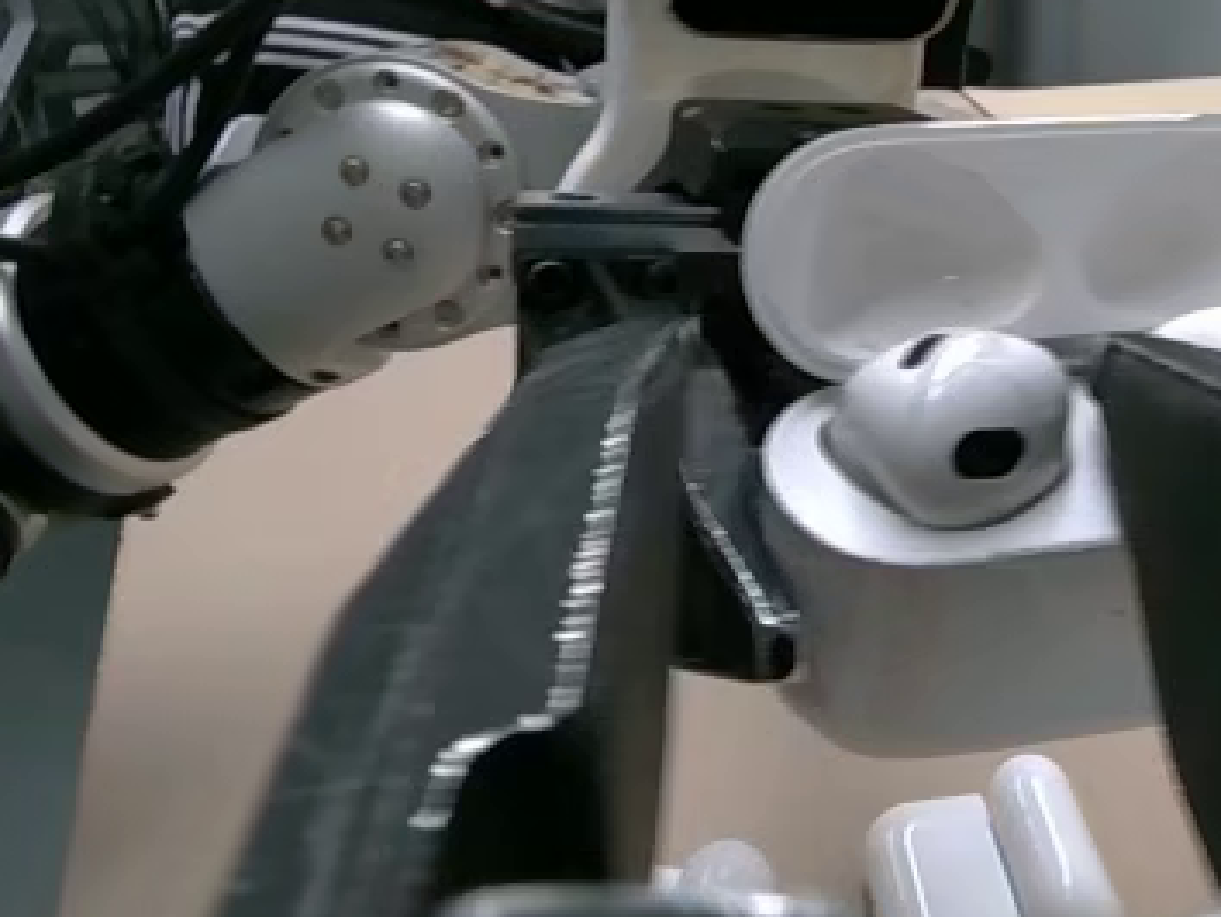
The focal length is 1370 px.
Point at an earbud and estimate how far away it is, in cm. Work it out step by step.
Position in the image: (946, 429)
Opposite edges: (829, 429), (1064, 429)
Apparent span = 1064 - 829 = 235 px
Actual span ≈ 2.0 cm
Distance from the camera = focal length × actual span / apparent span = 1370 × 2.0 / 235 = 11.7 cm
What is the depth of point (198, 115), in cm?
24.4
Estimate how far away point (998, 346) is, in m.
0.115
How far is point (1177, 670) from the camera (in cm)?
8.4
